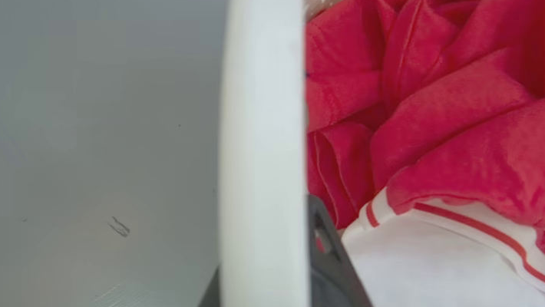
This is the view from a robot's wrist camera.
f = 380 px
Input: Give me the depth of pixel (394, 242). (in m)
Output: Roughly 0.148 m from the viewpoint.
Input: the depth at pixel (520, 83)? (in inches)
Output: Maybe 5.3 in.
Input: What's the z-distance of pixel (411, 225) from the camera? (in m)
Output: The depth is 0.147 m.
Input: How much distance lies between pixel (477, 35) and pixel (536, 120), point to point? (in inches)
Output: Roughly 1.6 in.
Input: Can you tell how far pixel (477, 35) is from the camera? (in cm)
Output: Estimated at 14.5 cm.
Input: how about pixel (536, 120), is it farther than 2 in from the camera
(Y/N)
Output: Y
